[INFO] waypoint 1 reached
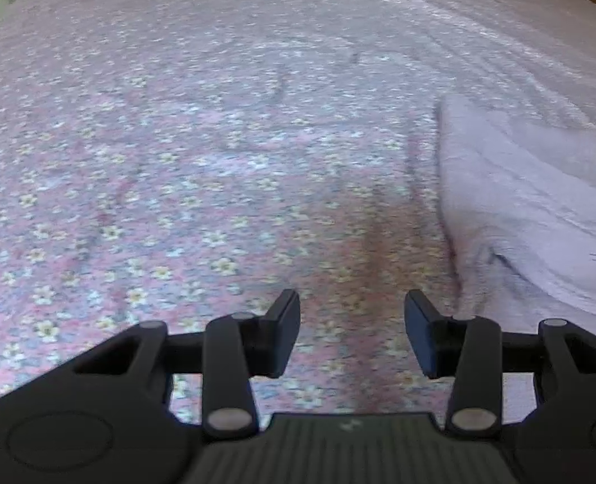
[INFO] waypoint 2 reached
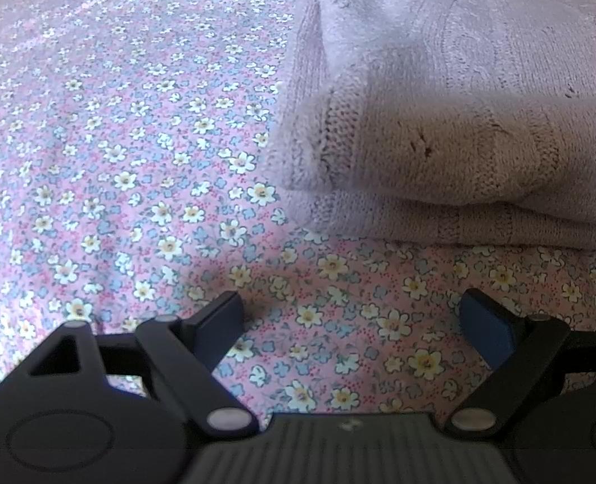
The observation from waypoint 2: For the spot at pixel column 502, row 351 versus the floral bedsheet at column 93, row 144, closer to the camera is the spot at pixel column 502, row 351.
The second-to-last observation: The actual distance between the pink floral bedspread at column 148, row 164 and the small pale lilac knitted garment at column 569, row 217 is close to 30.6 cm.
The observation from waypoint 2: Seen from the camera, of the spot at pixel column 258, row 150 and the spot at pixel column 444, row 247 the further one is the spot at pixel column 258, row 150.
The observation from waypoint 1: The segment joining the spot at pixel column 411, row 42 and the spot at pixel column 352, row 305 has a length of 33.9 cm.
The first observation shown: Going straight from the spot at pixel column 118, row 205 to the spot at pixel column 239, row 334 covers 16.4 cm.
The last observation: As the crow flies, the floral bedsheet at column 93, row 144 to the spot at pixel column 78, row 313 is 10.3 cm.
